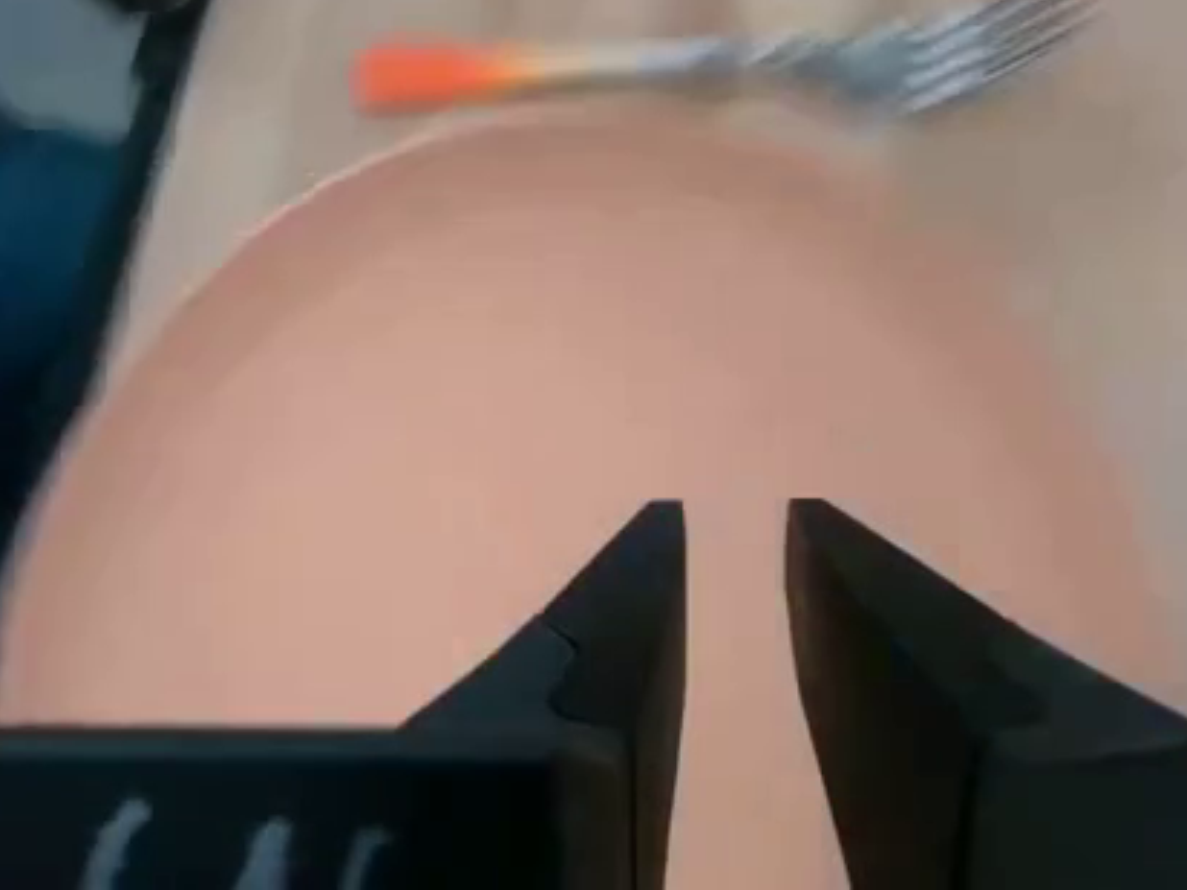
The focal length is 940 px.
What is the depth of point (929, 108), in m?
0.240
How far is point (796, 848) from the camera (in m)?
0.192
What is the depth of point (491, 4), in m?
0.292
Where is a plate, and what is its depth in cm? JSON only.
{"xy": [580, 344], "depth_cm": 24.4}
